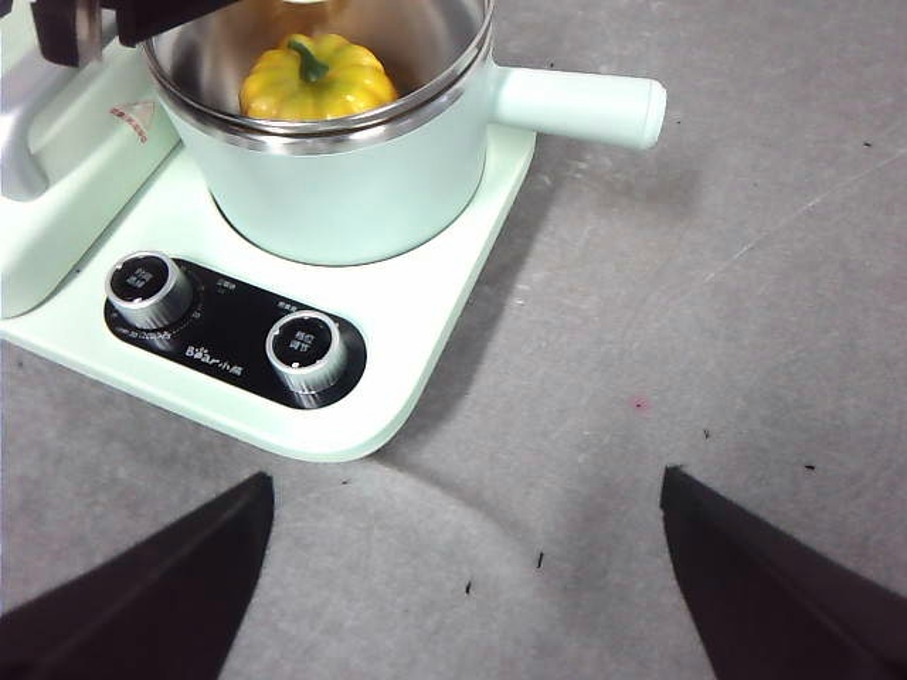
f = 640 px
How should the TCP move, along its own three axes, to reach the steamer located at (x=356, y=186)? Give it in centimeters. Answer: left 4.8 centimeters, up 3.3 centimeters, forward 17.9 centimeters
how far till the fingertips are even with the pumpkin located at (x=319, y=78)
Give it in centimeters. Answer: ~23.9 centimeters
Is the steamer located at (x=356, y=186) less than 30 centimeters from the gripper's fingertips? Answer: yep
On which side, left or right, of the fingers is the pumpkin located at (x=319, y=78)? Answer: left
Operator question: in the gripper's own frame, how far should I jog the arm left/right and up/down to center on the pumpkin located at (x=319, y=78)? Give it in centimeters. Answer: left 7.2 centimeters, up 7.7 centimeters
